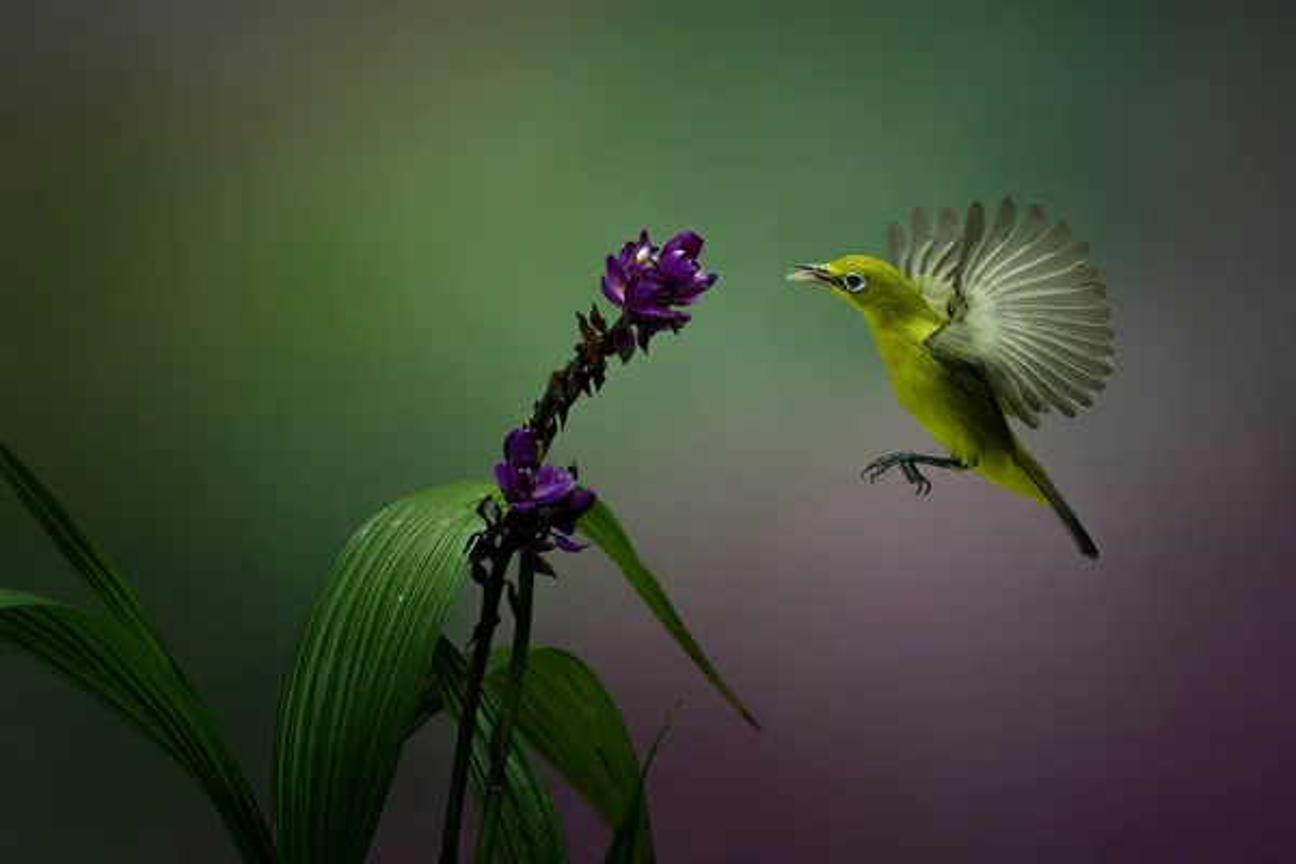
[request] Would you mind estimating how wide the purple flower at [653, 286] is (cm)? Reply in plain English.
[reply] About 3.3 cm.
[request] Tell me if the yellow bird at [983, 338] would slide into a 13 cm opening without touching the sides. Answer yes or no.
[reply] yes
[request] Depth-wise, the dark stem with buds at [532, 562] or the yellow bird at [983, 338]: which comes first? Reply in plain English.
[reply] It's the dark stem with buds.
